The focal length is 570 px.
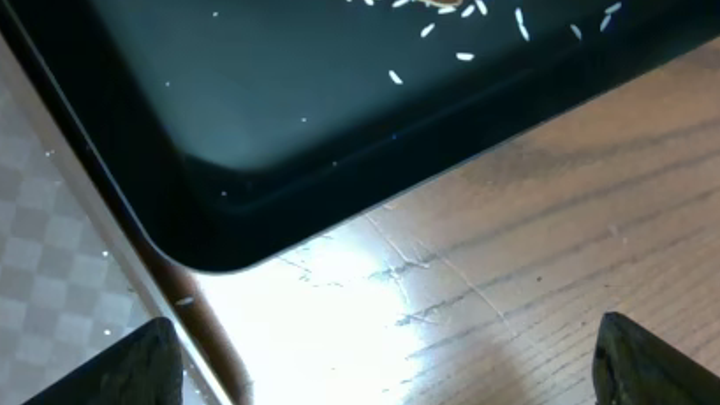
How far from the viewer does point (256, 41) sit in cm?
20.8

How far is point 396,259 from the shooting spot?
23.9 centimetres

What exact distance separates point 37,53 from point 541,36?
177mm

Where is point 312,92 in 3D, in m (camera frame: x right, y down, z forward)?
(-0.018, -0.042, 0.215)

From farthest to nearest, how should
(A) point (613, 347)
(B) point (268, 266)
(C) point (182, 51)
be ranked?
(B) point (268, 266) > (C) point (182, 51) > (A) point (613, 347)

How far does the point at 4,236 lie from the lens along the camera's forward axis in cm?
22.0

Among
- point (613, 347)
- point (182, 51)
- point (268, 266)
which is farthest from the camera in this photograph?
point (268, 266)

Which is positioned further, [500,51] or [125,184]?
[500,51]

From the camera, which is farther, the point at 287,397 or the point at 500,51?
the point at 287,397

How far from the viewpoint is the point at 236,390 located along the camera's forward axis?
0.248 m

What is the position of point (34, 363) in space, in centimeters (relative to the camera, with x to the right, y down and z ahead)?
(-12.9, 6.4, 23.5)

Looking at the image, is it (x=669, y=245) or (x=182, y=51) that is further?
(x=669, y=245)

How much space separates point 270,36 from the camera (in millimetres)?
208

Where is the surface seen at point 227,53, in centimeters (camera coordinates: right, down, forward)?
(-4.9, -5.5, 20.9)

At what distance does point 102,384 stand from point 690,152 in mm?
242

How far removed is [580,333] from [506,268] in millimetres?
48

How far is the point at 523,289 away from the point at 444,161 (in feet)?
0.281

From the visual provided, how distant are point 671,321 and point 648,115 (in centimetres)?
9.7

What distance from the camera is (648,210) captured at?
243 millimetres

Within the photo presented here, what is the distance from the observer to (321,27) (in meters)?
0.208

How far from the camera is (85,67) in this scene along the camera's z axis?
19.5cm

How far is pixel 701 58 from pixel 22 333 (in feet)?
0.968

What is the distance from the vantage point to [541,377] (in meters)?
0.261
